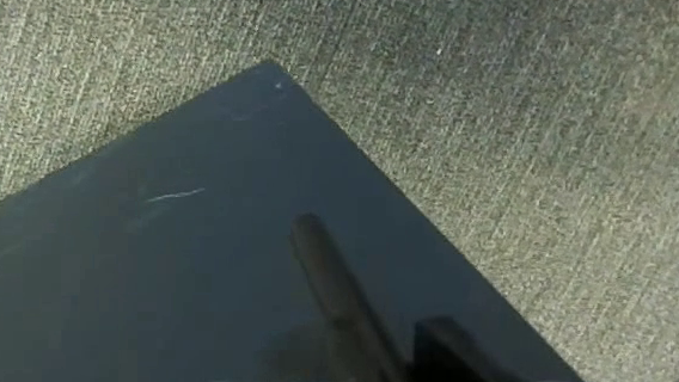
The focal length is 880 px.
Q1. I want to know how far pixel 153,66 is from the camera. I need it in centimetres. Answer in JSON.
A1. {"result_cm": 80.4}

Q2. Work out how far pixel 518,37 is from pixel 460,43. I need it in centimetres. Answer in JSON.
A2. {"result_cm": 5.4}

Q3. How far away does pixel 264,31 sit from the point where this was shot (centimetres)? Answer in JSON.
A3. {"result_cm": 81.5}

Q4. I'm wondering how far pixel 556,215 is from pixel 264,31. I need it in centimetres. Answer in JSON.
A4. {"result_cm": 34.8}

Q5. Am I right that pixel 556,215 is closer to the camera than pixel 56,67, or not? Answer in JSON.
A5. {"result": false}

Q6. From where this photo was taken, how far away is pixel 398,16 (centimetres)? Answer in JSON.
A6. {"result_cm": 83.3}

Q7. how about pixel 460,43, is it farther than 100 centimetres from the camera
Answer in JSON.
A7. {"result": false}

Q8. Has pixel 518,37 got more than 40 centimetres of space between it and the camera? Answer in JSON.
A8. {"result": true}

